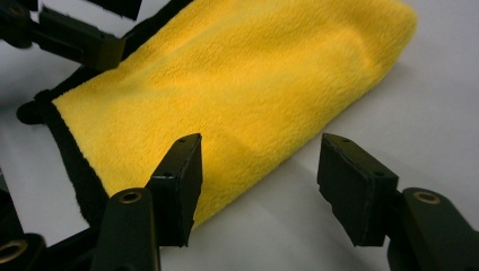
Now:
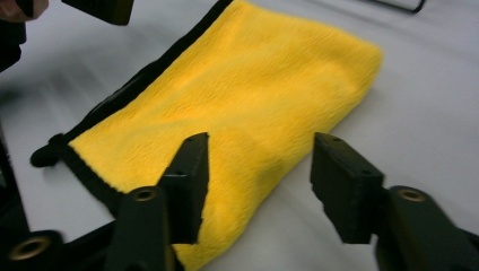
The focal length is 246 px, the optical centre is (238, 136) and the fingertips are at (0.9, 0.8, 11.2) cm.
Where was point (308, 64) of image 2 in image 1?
[321, 28]
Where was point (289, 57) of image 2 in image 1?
[299, 15]
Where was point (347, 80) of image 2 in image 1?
[364, 51]
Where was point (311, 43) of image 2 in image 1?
[327, 0]
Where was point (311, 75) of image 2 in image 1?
[322, 41]
